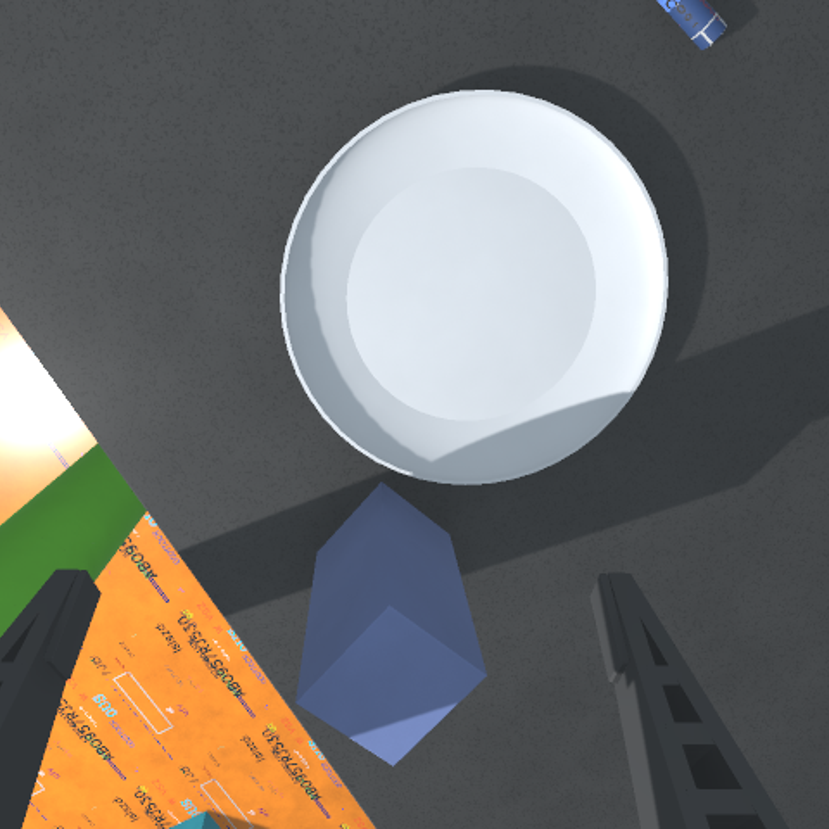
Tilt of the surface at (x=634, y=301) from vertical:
69°
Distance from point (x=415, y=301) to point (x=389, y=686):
193 mm
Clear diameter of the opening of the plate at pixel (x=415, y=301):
200 mm
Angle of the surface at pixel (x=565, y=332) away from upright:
90°
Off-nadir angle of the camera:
17°
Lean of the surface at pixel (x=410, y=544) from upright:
0°
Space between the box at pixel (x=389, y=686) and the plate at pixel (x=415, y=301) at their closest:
15 mm
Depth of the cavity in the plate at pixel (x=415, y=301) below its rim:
15 mm
